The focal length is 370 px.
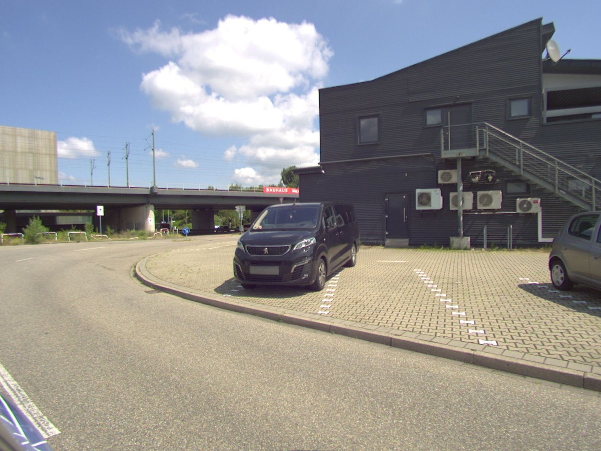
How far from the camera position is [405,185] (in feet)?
53.7

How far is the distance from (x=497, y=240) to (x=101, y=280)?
46.9 feet

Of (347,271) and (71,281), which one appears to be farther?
(71,281)

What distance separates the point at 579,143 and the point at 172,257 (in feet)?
54.2

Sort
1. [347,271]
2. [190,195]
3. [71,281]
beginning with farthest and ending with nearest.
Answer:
[190,195] > [71,281] > [347,271]

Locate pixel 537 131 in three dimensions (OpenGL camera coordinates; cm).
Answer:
(920, 355, -1437)

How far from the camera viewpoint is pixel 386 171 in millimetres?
16651

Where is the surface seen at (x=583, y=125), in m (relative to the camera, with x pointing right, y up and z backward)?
(10.58, 3.64, -13.84)

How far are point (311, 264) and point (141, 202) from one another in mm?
54082

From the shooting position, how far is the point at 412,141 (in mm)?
16213

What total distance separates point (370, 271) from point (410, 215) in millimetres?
7422

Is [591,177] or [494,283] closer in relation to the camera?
[494,283]

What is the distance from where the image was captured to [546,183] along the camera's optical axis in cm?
1321

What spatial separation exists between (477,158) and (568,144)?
3.19 meters

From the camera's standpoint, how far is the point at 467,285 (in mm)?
7562

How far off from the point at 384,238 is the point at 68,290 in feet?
39.7

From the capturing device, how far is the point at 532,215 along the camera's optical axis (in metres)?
14.5

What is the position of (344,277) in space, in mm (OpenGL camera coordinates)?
(1062, -1220, -8969)

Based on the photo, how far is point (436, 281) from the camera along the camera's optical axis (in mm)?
8169

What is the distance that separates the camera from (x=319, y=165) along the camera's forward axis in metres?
17.7

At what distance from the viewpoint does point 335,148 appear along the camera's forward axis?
17.6 metres

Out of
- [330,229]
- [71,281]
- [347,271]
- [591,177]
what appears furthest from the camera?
[591,177]

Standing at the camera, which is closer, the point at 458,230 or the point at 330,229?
the point at 330,229
